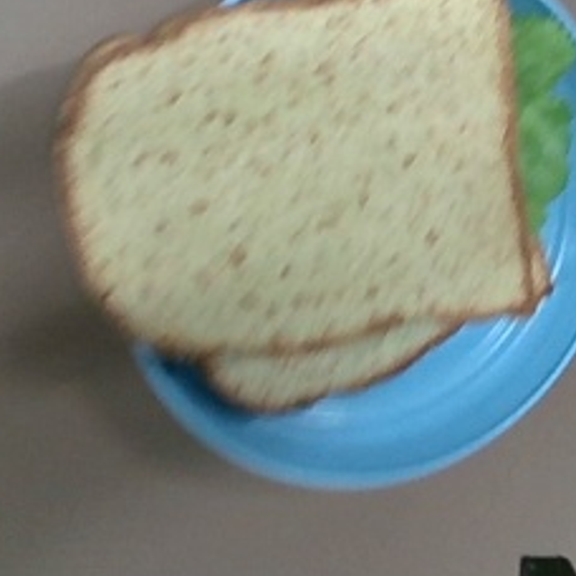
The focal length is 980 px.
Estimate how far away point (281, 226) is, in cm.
32.4
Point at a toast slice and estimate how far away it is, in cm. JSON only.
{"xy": [291, 168], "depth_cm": 31.5}
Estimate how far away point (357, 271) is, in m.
0.336
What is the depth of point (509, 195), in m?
0.341
